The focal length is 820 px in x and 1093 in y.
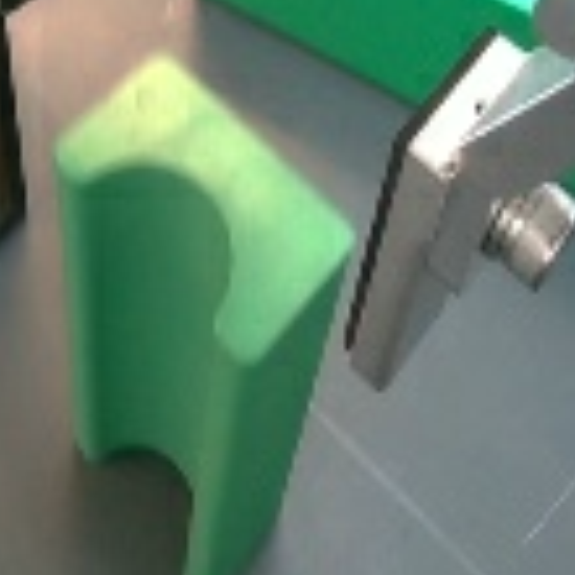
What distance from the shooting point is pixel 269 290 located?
16.4 cm

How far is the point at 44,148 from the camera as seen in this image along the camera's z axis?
0.302 meters

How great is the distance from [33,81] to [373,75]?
13.8 centimetres

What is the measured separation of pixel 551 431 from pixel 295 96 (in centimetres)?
13.4

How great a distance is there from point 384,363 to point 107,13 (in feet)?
0.795

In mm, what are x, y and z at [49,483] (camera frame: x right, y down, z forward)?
(-73, 45, 243)

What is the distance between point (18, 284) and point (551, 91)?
21.2 centimetres

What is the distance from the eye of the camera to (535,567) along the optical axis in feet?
0.849

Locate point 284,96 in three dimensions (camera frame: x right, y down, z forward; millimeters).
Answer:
(-2, -58, 333)

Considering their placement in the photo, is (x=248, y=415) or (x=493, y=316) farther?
(x=493, y=316)

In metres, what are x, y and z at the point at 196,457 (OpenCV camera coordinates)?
(-0.027, 0.037, 0.239)

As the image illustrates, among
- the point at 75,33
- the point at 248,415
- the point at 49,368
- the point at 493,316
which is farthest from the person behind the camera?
the point at 75,33

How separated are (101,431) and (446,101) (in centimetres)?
15.4

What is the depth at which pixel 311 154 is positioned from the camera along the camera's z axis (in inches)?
12.65

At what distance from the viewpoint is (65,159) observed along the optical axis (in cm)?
17.2

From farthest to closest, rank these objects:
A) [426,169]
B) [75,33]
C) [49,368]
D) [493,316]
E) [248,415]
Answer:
[75,33]
[493,316]
[49,368]
[248,415]
[426,169]

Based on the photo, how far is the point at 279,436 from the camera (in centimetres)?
20.3

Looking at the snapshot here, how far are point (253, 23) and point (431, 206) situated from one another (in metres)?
0.248

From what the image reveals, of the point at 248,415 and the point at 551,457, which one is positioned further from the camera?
the point at 551,457

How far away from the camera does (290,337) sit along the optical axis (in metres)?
0.168

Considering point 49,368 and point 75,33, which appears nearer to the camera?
point 49,368

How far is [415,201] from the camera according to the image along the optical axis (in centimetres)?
12.0

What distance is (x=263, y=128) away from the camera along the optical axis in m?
0.324
